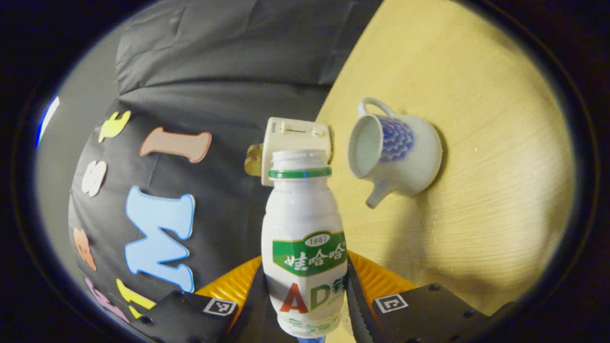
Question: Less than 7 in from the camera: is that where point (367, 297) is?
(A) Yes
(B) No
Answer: A

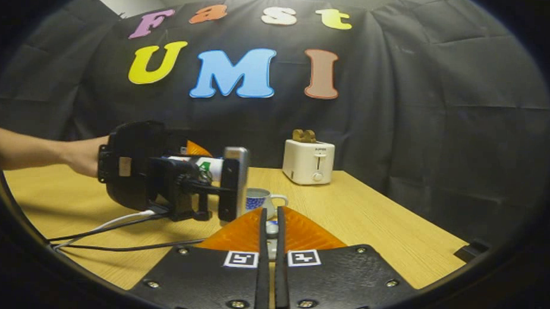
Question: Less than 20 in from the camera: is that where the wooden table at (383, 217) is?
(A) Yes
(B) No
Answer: A

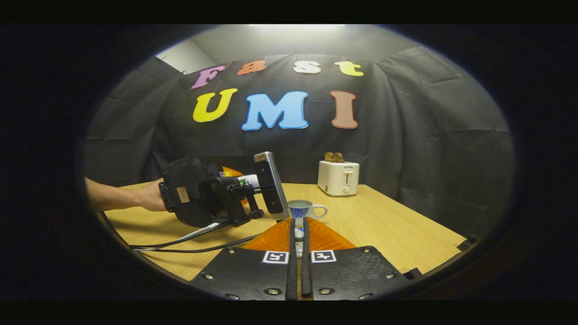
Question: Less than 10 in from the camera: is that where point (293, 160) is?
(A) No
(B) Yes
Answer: A

